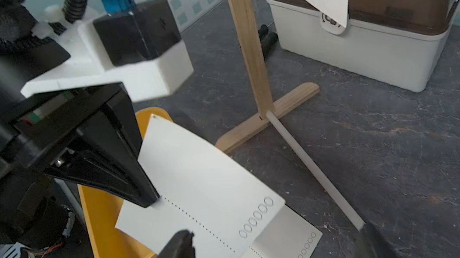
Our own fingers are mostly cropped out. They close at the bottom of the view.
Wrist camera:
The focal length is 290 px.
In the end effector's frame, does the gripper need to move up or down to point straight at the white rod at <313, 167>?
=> Down.
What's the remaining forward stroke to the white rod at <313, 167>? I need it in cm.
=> 28.5 cm.
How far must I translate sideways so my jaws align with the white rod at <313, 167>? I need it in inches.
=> Right 2.5 in.
